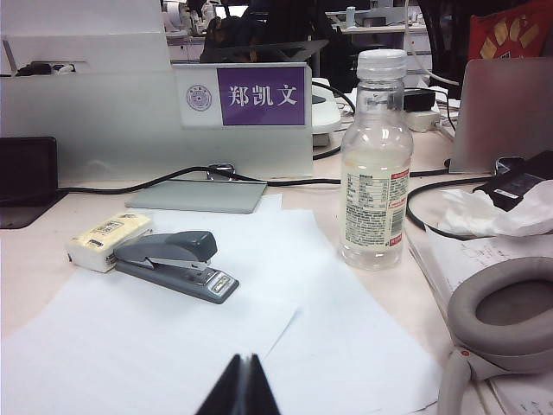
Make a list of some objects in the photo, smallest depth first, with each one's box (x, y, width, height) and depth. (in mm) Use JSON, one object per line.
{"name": "gray headphones", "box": [437, 257, 116, 158], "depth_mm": 292}
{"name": "white paper sheet", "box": [3, 209, 438, 206], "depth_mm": 323}
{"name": "clear plastic bottle", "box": [340, 49, 73, 221], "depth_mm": 344}
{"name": "gray stapler", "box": [114, 231, 125, 72], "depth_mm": 372}
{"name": "white paper sheet", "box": [427, 229, 126, 64], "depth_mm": 379}
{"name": "yellow small box", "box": [66, 212, 86, 60], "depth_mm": 402}
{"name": "crumpled white tissue", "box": [437, 180, 116, 57], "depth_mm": 442}
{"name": "red snack bag", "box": [468, 0, 85, 60], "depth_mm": 527}
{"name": "gray flat trackpad", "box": [125, 180, 141, 34], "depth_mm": 554}
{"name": "silver laptop", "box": [449, 57, 104, 116], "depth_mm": 558}
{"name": "black tablet", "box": [0, 137, 65, 92], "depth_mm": 593}

